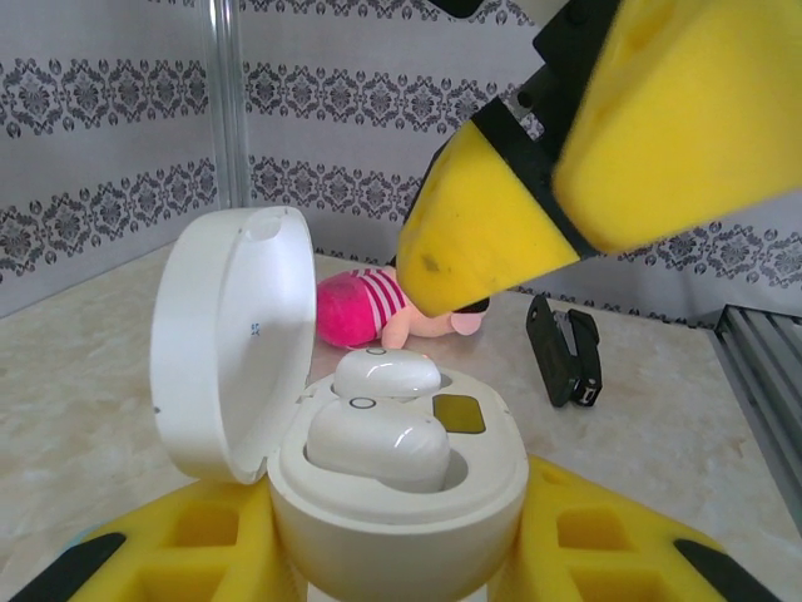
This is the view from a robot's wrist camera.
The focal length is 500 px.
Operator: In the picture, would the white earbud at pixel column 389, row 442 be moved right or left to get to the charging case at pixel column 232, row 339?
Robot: Left
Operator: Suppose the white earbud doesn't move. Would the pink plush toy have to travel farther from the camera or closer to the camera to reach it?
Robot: Closer
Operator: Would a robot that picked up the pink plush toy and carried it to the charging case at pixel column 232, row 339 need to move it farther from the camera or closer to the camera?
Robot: Closer
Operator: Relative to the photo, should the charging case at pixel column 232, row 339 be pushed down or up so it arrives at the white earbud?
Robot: Down
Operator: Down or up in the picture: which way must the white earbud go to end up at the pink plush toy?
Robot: Up
